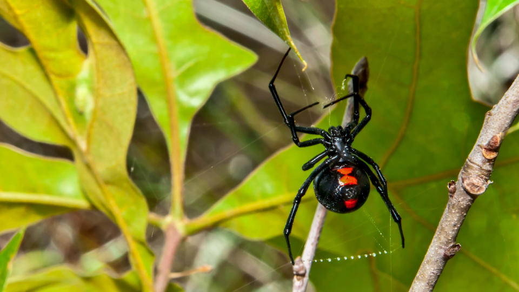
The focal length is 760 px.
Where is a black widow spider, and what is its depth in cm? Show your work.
Pixel: (338, 165)
Opposite edges: (290, 50), (401, 246)
Span in the image = sqrt((401 - 290)^2 + (246 - 50)^2) = 225 px
Physical span: about 3.7 cm
Distance from the camera = focal length * physical span / span in the image = 760 * 3.7 / 225 = 12.5 cm
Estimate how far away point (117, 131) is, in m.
0.12
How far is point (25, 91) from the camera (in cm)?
12.5
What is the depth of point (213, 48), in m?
0.13
